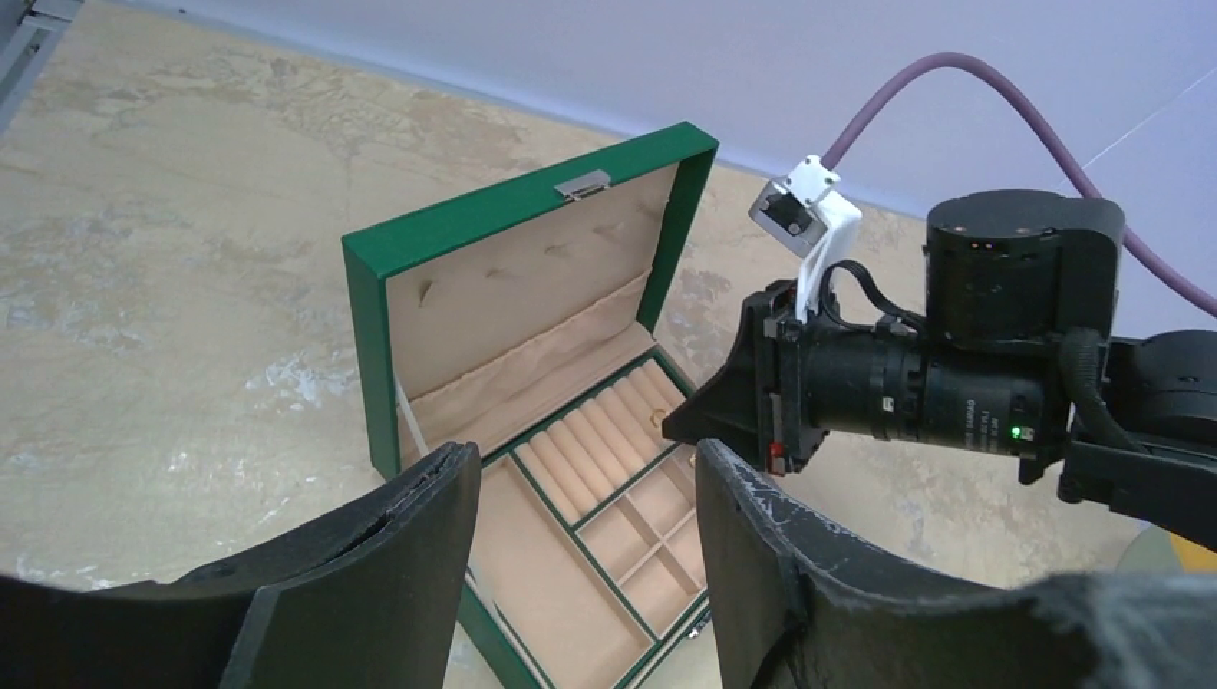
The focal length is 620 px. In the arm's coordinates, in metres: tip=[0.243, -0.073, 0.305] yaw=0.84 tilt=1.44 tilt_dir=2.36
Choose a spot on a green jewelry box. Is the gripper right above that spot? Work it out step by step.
Green jewelry box: pixel (508, 283)
Spot straight below the gripper: (427, 642)
Offset right in the image ≈ -0.004 m
Offset up in the image ≈ 0.155 m
Image right, in the arm's axes = (cos(yaw), sin(yaw)) = (cos(0.84), sin(0.84)) = (0.667, 0.745)
Image up, in the arm's axes = (-sin(yaw), cos(yaw)) = (-0.745, 0.667)
Move = offset right × image right + offset up × image up = -0.004 × (0.667, 0.745) + 0.155 × (-0.745, 0.667) = (-0.118, 0.100) m
Target = tip + move = (0.243, -0.073) + (-0.118, 0.100) = (0.125, 0.027) m
Distance to move = √((-0.118)² + 0.100²) = 0.155 m
Lined up (within 0.02 m)? 0.155 ≥ 0.02, so no
